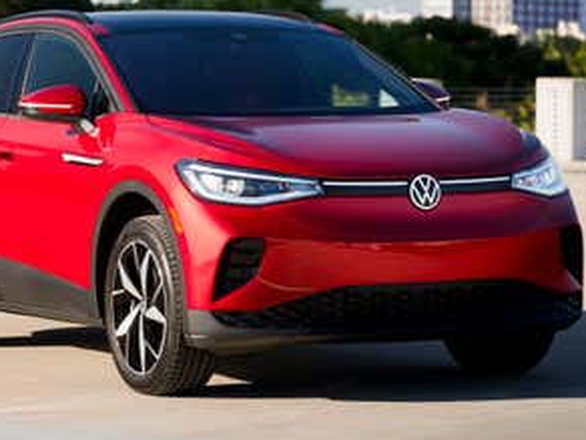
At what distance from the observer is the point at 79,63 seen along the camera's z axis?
34.0 feet

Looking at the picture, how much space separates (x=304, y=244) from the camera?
28.7ft

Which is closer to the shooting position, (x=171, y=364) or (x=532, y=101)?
(x=171, y=364)

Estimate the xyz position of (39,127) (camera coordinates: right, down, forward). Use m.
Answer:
(-1.20, -0.44, 10.31)

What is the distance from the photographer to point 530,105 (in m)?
41.4

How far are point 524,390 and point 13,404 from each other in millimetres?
2206

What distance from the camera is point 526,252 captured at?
916 centimetres

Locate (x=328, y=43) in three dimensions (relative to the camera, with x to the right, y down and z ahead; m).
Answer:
(0.17, -0.86, 10.69)

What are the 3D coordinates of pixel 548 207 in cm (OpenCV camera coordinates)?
(109, -5, 933)

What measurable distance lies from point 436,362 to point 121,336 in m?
1.79

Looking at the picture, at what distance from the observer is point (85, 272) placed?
9759 millimetres

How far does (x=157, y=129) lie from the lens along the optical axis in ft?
30.6

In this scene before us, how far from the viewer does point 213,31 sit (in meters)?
10.4

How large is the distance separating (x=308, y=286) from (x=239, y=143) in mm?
681

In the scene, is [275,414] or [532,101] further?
[532,101]

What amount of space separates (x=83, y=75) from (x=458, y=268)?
2317mm

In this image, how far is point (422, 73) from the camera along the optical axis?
78766mm

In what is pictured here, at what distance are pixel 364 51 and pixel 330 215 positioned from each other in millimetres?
2207

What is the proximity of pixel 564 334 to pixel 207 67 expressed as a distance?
278 centimetres

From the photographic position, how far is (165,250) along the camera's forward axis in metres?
9.03
